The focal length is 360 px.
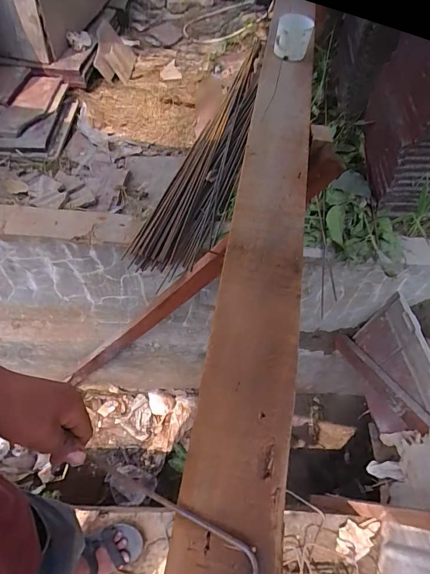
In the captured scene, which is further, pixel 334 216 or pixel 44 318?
pixel 44 318

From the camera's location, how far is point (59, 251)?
1.11 m

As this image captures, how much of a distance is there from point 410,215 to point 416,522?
85.1 centimetres

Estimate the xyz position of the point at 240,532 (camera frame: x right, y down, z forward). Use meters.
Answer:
(0.025, 0.241, 0.357)

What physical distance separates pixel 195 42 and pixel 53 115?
939mm

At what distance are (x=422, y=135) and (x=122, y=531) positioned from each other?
4.618ft

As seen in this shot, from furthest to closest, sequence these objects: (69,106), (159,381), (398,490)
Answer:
(159,381), (69,106), (398,490)

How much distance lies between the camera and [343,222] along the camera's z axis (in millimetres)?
1139

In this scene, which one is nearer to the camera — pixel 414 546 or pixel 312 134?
pixel 312 134

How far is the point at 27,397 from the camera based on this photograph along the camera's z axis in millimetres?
358

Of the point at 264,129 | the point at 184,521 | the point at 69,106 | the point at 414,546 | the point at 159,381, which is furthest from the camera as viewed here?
the point at 159,381

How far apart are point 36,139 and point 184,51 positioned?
1029 millimetres

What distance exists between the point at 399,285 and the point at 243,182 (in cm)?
83.0

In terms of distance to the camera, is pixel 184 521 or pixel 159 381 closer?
pixel 184 521

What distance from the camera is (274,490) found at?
0.38m

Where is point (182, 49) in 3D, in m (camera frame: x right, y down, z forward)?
(-0.163, -1.202, 1.845)

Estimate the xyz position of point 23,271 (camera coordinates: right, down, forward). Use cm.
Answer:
(-63.4, -5.0, 120.3)

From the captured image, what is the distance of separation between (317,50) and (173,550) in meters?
1.70

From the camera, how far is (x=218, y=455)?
39.8 centimetres

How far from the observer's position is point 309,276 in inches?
46.42

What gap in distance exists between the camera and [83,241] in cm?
107.9

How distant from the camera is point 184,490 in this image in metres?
0.37

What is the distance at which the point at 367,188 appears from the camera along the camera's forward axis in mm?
1199
